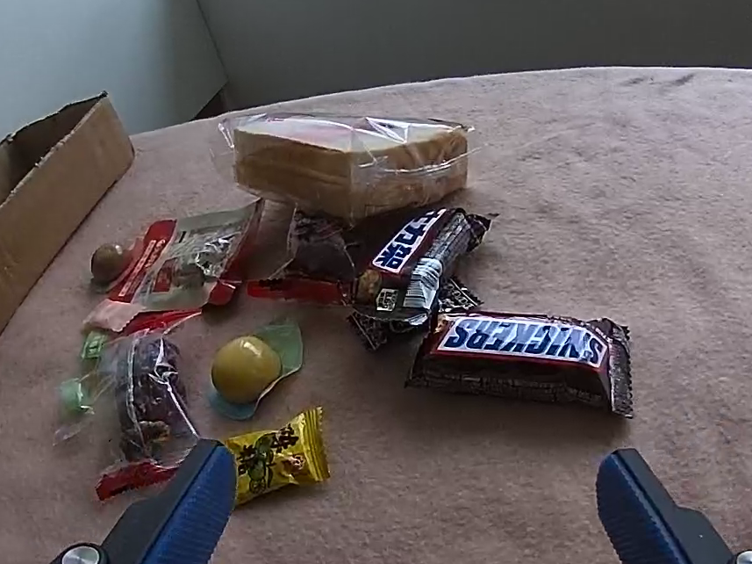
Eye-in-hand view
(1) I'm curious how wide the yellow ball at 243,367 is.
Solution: ~0.028 m.
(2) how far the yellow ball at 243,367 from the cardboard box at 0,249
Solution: ~0.228 m.
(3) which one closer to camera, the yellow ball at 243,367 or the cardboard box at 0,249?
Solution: The yellow ball.
